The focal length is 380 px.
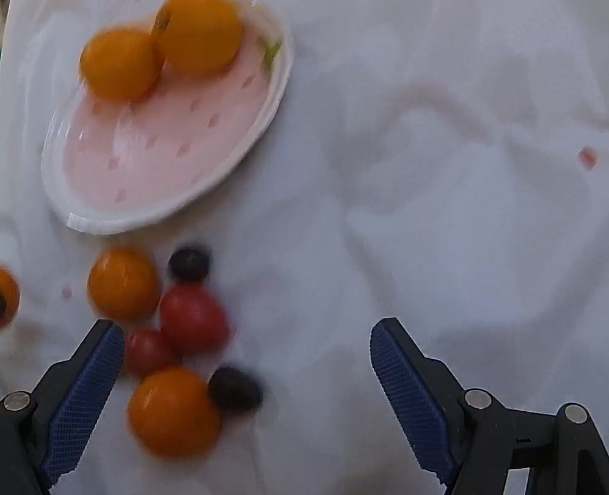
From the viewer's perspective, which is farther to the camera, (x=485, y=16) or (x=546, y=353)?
(x=485, y=16)

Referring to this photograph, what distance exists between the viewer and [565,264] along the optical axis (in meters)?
0.130

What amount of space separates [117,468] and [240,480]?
0.074 meters

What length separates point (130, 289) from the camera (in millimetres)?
182

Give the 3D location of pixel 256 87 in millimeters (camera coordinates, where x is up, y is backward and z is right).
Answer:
(98, -215, -28)

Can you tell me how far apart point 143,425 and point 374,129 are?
0.575 feet

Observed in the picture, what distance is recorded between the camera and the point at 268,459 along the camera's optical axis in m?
0.146

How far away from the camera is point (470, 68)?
16.9 centimetres

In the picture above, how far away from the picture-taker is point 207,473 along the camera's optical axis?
0.499ft

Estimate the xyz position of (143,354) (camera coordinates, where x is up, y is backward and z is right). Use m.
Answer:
(-0.054, -0.169, -0.078)

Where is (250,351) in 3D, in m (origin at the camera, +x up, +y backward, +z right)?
(-0.049, -0.172, -0.024)

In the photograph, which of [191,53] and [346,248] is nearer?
[346,248]

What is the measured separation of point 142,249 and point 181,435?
114mm

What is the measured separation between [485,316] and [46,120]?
34.2cm

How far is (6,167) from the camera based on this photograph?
0.259 metres

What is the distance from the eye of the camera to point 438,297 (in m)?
0.148

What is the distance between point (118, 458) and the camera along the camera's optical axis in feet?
0.535

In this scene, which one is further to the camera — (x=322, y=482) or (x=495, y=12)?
(x=495, y=12)

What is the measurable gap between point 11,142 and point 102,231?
20.7 cm

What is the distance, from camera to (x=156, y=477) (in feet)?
0.511

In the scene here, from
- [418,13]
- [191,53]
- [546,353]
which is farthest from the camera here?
[191,53]

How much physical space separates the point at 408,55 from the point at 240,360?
0.587 ft

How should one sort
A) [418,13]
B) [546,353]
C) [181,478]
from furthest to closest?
1. [418,13]
2. [181,478]
3. [546,353]
